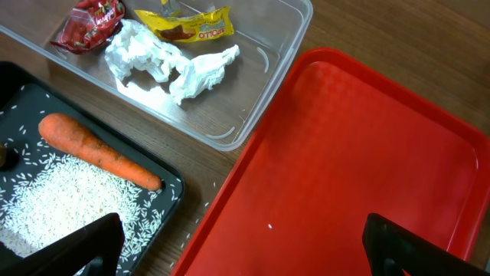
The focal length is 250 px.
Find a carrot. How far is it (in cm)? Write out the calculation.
Position in the image: (63, 133)
Edge pixels: (42, 122), (161, 181)
Size in pixels = sqrt((161 - 42)^2 + (181 - 122)^2) = 133 px
Real size ≈ 14.7 cm
Depth = focal length * real size / size in pixels = 250 * 14.7 / 133 = 27.6 cm
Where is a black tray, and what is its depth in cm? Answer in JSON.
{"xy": [26, 93], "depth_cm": 31.5}
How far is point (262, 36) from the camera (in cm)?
33.9
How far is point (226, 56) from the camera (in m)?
0.316
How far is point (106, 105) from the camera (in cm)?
32.0
